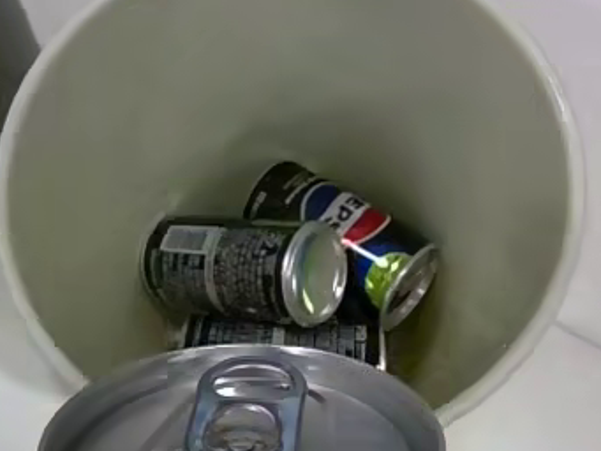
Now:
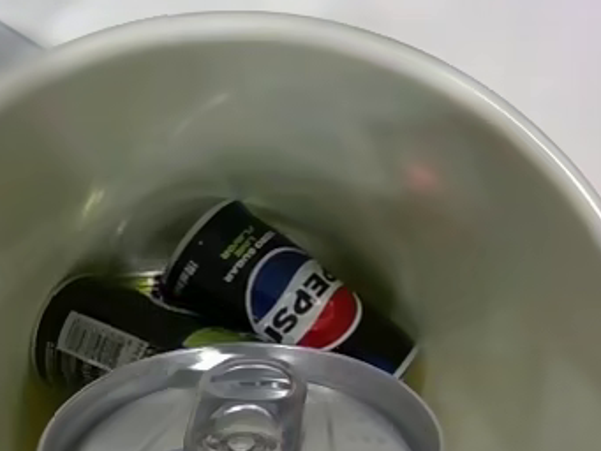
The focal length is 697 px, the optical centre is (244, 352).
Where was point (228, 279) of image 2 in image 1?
[287, 201]
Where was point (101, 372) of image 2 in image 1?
[190, 257]
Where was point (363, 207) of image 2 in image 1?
[380, 122]
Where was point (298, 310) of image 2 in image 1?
[341, 219]
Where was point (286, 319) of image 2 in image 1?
[331, 225]
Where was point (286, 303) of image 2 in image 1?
[331, 214]
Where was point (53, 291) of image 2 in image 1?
[158, 219]
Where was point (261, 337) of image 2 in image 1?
[312, 238]
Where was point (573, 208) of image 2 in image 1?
[486, 12]
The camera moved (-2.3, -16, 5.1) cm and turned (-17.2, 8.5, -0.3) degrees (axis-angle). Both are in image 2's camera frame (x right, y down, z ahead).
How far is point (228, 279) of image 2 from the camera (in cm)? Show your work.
Match in image 1: (287, 201)
Lens distortion: small
With the camera's turn undone = (287, 201) rotated by (17.2, -8.5, 0.3) degrees = (183, -42)
Disparity in y = -42 − 279 = -321 px
Pixels from centre = -42 − 352 = -394 px
Depth = (focal length × move down − pixels from centre × move ahead) / disparity = (697 × (-16) − (-394) × 5.1) / (-321) = (-11152 − (-2009.4)) / (-321) = -9142.6 / (-321) = 28.5 cm
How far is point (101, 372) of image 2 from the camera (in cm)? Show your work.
Match in image 1: (190, 257)
Lens distortion: small
With the camera's turn undone = (190, 257) rotated by (17.2, -8.5, 0.3) degrees = (74, 21)
Disparity in y = 21 − 372 = -351 px
Pixels from centre = 21 − 352 = -331 px
Depth = (focal length × move down − pixels from centre × move ahead) / disparity = (697 × (-16) − (-331) × 5.1) / (-351) = (-11152 − (-1688.1)) / (-351) = -9463.9 / (-351) = 27.0 cm
